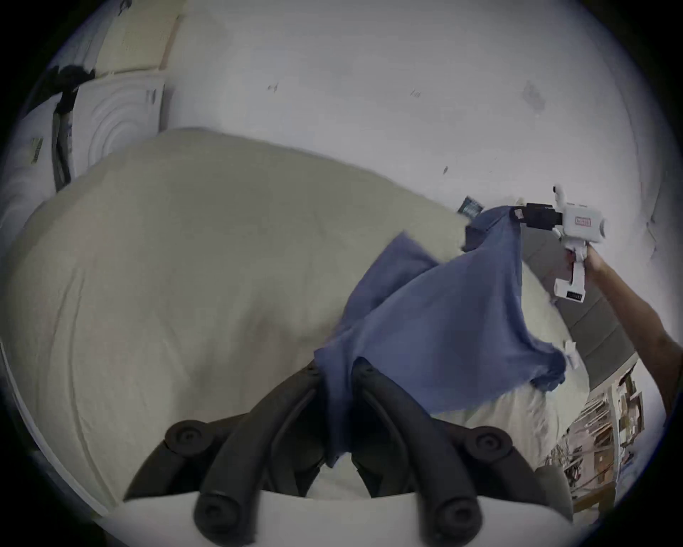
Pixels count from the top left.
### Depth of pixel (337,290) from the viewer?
26.6 cm.

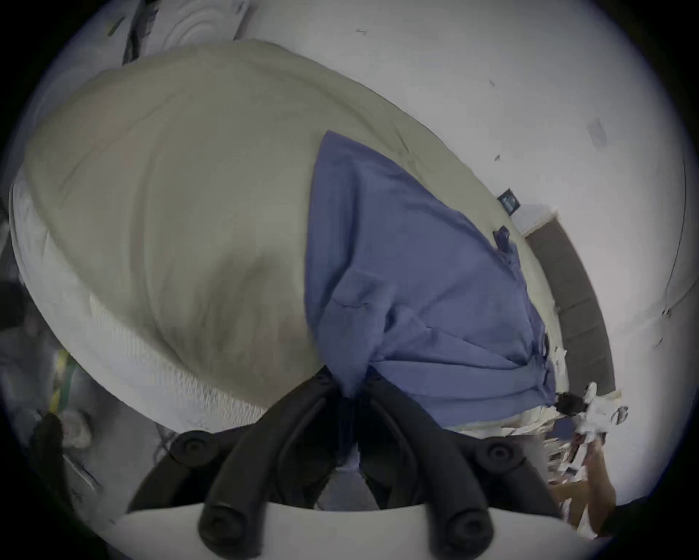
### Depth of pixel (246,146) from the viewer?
15.3 cm.

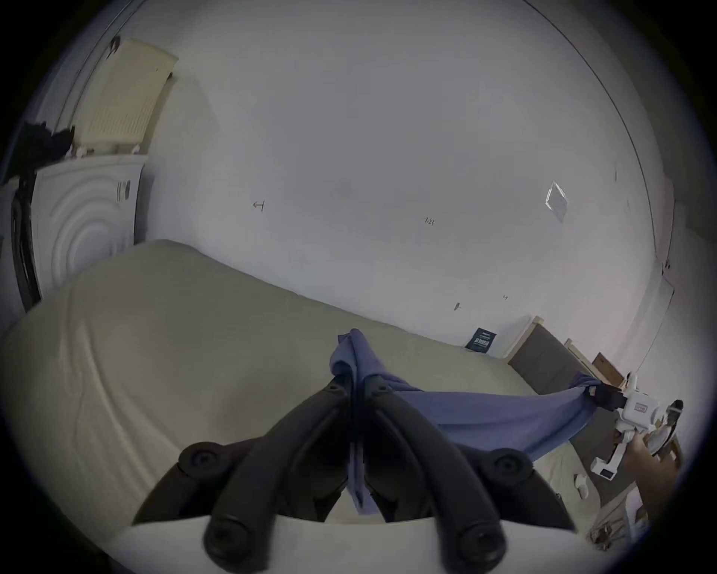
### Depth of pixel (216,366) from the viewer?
36.6 cm.

